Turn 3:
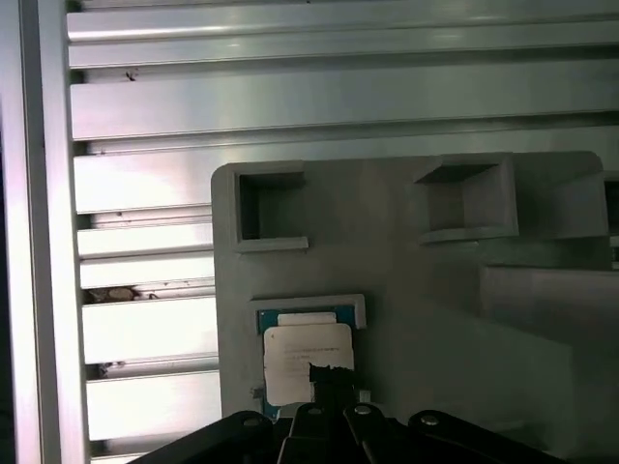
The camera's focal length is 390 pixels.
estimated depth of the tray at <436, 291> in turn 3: 20.4cm
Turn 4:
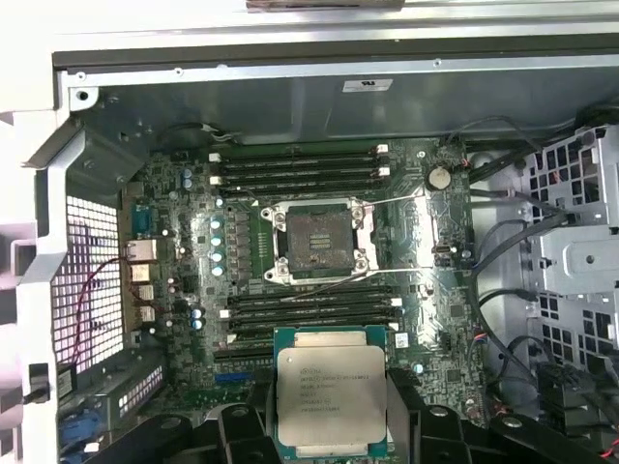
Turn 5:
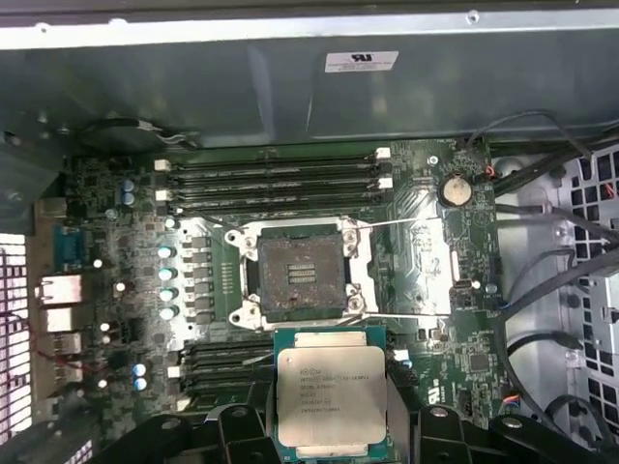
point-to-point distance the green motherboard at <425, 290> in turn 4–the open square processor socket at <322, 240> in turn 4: 10.6cm
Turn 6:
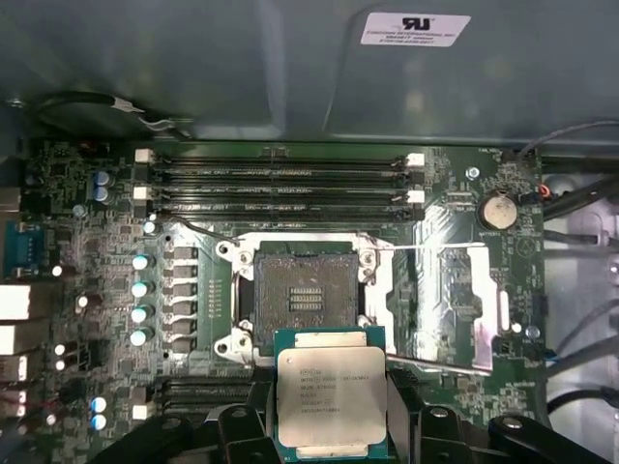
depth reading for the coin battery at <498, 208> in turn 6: 22.4cm
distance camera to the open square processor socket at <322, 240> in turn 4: 34.7cm
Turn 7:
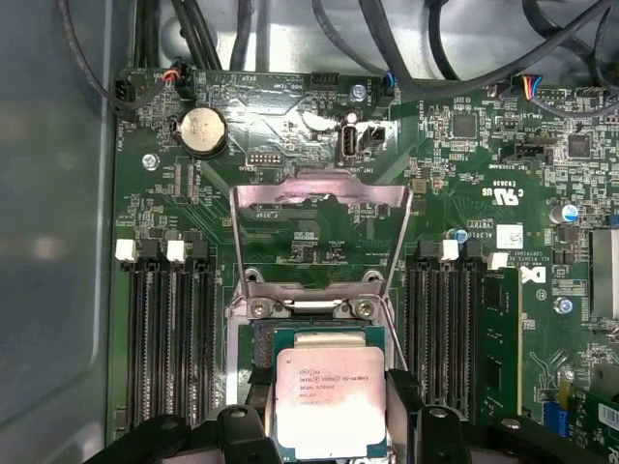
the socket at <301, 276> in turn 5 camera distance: 26.6cm
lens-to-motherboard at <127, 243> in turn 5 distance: 26.6cm
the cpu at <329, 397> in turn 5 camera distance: 15.1cm
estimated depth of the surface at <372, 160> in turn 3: 20.5cm
